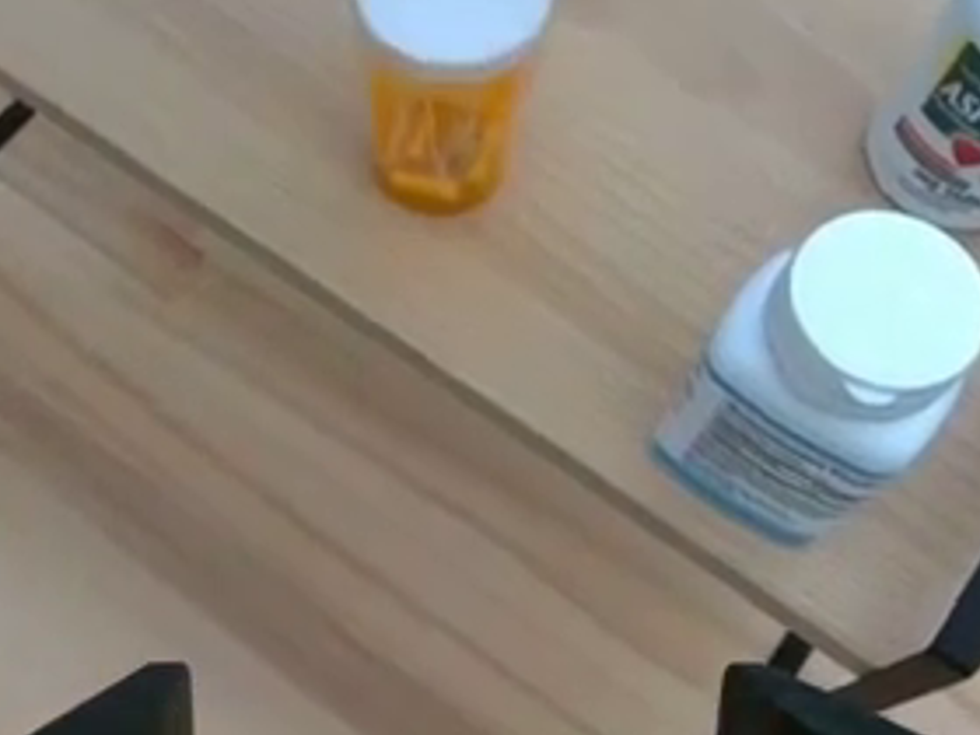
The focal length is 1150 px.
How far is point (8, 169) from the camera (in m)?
0.499
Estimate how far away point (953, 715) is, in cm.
42.1
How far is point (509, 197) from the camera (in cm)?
32.2
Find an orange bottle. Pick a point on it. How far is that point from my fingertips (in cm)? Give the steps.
Where the fingertips would meet: pixel (470, 708), depth ≈ 10.9 cm
Orange bottle: pixel (446, 68), depth ≈ 25.8 cm
Forward = object depth - fingertip depth = 25.8 - 10.9 = 14.9 cm
Right of the fingertips ≈ 0.9 cm
Down from the fingertips ≈ -11.9 cm
Distance = sqrt(forward^2 + right^2 + down^2) = sqrt(14.9^2 + 0.9^2 + (-11.9)^2) = 19.1 cm
